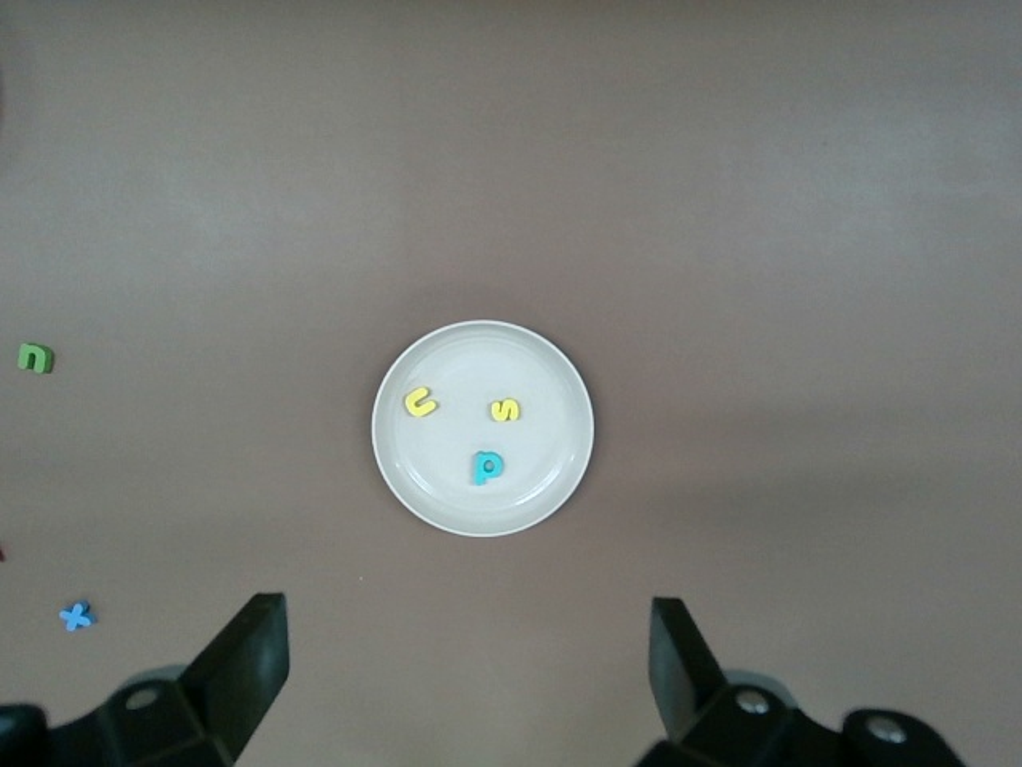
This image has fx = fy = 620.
**Question:** Would a 8 centimetres slot accommodate the plate widthwise? (yes/no)
**Answer:** no

